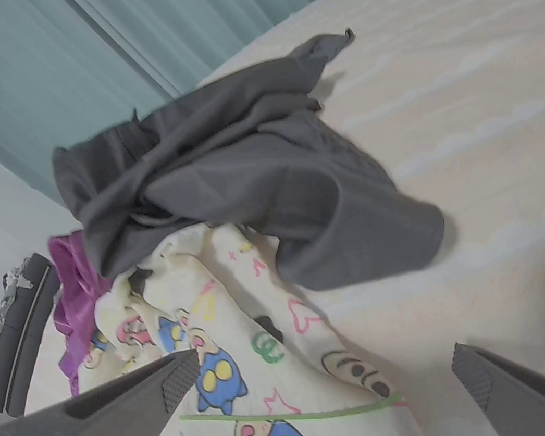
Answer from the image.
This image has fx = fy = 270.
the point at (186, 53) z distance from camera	123.8 cm
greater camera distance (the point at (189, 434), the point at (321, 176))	The point at (189, 434)
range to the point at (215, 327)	15.7 cm
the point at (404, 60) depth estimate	22.2 cm
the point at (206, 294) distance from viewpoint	16.4 cm
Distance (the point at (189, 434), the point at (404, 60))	35.8 cm
